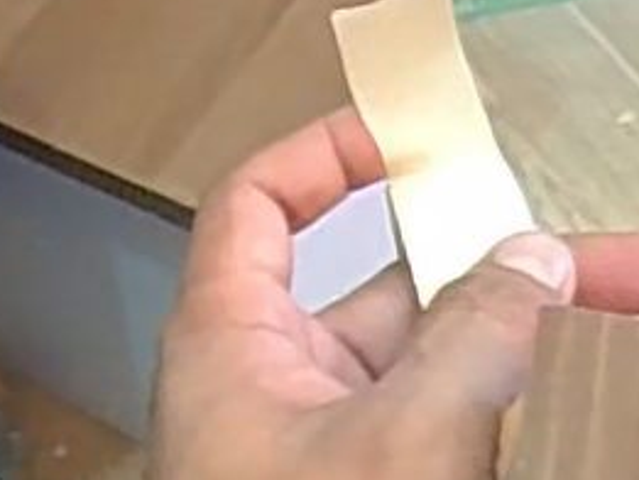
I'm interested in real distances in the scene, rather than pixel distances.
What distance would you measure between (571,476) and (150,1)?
0.529 metres

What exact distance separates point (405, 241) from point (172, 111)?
0.385 m

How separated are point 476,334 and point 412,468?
0.029 metres

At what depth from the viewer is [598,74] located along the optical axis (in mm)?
1085

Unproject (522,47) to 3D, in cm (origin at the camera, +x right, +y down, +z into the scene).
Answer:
(15.0, -14.3, 110.3)

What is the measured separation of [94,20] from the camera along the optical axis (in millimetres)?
682

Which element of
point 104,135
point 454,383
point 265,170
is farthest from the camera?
point 104,135

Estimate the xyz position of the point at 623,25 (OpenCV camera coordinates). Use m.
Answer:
(0.227, -0.161, 1.119)

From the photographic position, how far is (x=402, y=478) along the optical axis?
220 millimetres

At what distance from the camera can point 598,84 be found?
1081 mm

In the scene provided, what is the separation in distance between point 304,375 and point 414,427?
3.5cm

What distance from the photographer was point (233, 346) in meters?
0.254

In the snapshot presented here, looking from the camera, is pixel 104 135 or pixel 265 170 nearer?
pixel 265 170

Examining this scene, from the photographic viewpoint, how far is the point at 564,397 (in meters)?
0.210

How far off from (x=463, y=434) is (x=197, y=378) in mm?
50

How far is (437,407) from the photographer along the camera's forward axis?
0.226m

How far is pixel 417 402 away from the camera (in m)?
0.226

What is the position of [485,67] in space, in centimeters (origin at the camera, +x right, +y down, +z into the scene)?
(12.2, -12.7, 109.2)

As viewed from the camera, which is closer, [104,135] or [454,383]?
[454,383]

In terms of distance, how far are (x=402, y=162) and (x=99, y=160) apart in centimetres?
34.6

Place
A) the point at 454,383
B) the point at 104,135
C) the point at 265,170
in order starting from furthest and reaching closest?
the point at 104,135
the point at 265,170
the point at 454,383

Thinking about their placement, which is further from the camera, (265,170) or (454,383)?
(265,170)

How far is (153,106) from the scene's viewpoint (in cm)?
66.0
